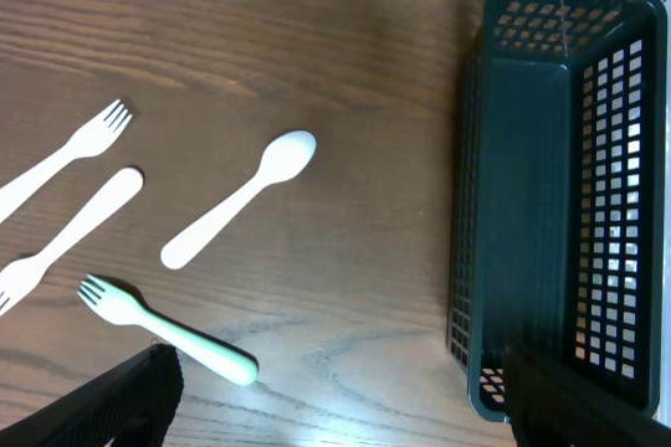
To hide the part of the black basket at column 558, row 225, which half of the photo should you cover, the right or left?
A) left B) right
B
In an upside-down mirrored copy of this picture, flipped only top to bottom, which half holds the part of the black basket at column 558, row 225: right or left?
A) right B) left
A
